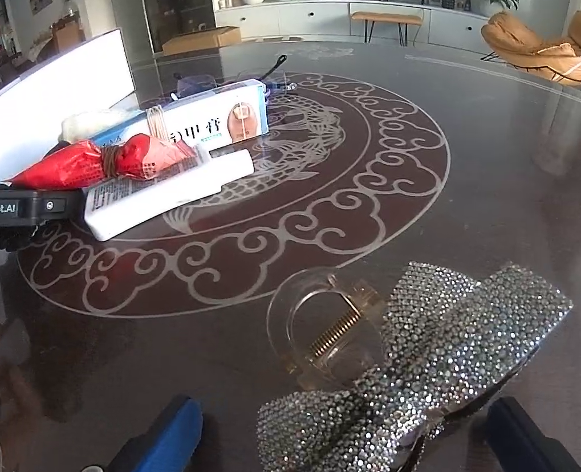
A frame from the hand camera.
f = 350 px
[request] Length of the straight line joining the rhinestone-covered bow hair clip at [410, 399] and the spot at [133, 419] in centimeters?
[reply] Looks like 10.9cm.
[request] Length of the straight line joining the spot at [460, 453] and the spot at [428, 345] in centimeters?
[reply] Looks like 6.1cm.
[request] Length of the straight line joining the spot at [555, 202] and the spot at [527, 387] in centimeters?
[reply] Looks like 13.9cm.
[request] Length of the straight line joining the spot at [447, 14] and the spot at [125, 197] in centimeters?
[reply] Looks like 275.4cm.
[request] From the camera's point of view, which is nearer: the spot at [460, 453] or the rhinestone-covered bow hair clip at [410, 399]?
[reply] The rhinestone-covered bow hair clip at [410, 399], by the look of it.
